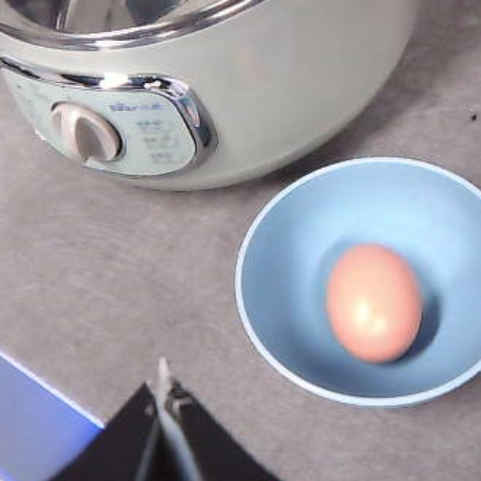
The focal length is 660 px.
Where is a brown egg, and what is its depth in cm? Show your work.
Pixel: (373, 302)
Endpoints: (374, 244), (374, 363)
Span in pixels = 363 - 244 = 119 px
Physical span ≈ 5.7 cm
Depth = focal length · physical span / span in pixels = 660 · 5.7 / 119 = 31.6 cm
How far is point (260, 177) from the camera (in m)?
0.397
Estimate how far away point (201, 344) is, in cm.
36.0
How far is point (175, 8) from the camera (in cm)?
45.9
